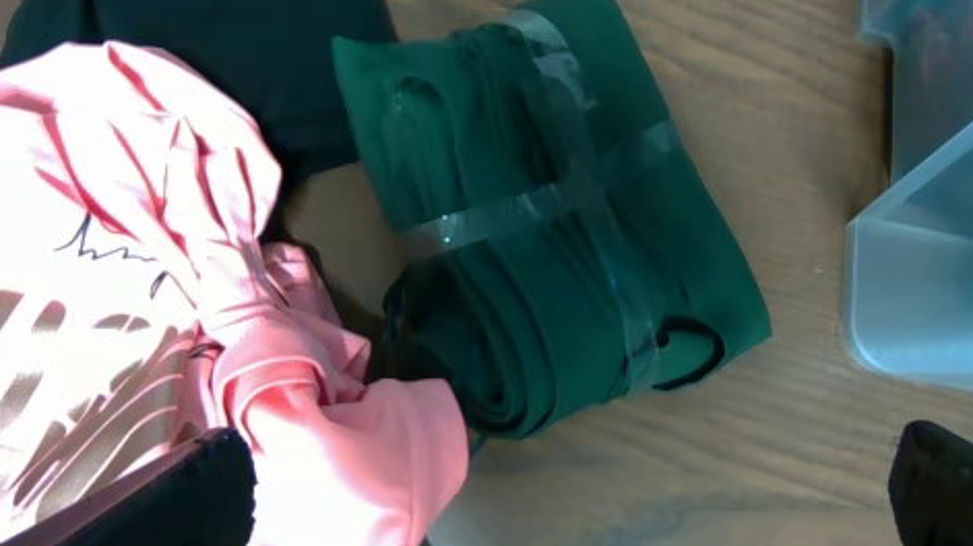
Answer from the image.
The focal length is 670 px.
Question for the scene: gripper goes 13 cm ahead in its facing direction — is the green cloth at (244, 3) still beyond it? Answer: Yes.
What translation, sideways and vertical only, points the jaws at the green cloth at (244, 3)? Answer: 12.4 cm left and 3.4 cm up.
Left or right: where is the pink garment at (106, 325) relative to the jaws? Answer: Left.
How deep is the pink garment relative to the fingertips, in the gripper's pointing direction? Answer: 11.2 cm.
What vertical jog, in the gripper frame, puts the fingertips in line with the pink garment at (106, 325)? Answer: 5.6 cm down.
